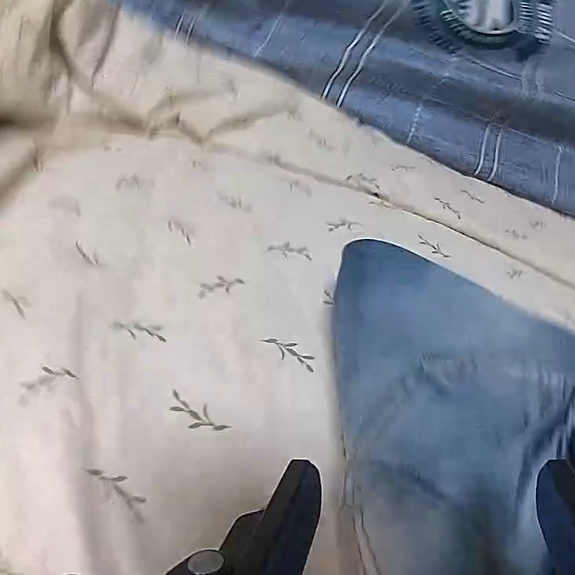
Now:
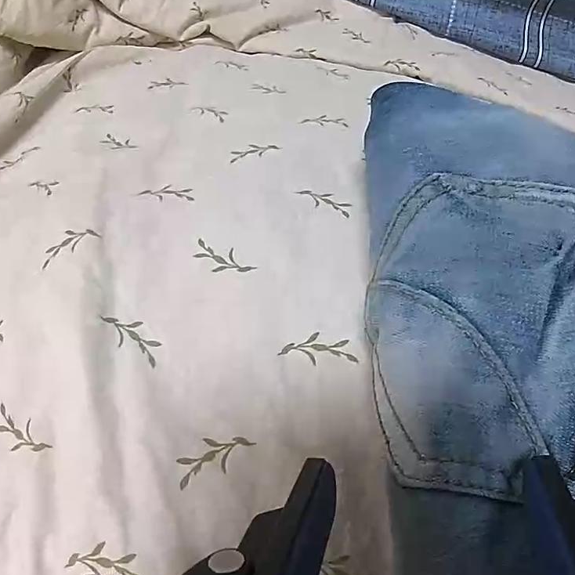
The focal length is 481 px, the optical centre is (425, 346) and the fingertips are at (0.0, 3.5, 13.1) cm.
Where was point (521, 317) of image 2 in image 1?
[496, 495]
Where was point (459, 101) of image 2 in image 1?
[429, 271]
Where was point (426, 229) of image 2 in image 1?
[409, 415]
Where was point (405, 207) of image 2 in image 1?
[389, 393]
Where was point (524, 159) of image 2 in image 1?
[491, 340]
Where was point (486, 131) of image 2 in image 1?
[455, 309]
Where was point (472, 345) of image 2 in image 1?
[455, 526]
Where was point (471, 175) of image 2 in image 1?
[446, 358]
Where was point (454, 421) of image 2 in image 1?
out of view
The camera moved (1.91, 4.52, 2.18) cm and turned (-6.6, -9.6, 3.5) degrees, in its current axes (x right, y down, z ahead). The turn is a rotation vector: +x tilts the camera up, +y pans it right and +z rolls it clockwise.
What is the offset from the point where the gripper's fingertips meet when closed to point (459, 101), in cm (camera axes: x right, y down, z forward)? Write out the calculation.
Same point in image 1: (429, 271)
Lens distortion: too large to triangulate
Depth by eye ≈ 18.2 cm
Right of the camera ≈ 1.4 cm
Down from the camera ≈ -10.2 cm
Offset = (right, down, depth) - fingertips = (1.4, -10.2, 18.2) - (0.0, 3.5, 13.1) = (1.4, -13.7, 5.1) cm
Between the fingers? no
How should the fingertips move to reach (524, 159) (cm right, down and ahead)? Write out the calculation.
Same point in image 1: (491, 340)
Lens distortion: too large to triangulate
Depth by eye ≈ 16.5 cm
Right of the camera ≈ 3.7 cm
Down from the camera ≈ -6.9 cm
Offset = (right, down, depth) - fingertips = (3.7, -6.9, 16.5) - (0.0, 3.5, 13.1) = (3.7, -10.4, 3.4) cm
Between the fingers? no
